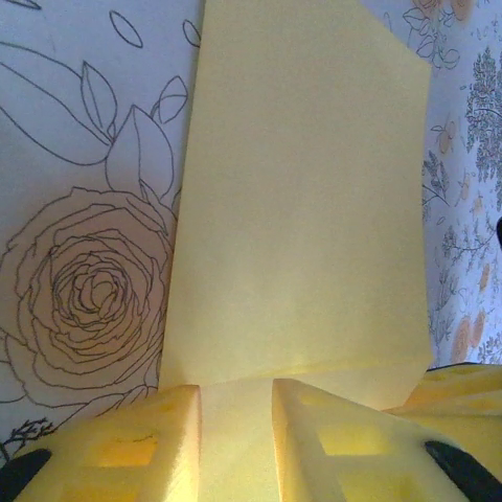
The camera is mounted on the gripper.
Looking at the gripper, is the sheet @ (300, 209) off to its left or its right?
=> Right
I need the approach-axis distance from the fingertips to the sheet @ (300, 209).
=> 1.6 in
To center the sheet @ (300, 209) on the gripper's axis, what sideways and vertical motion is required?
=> 0.7 in right / 1.3 in up
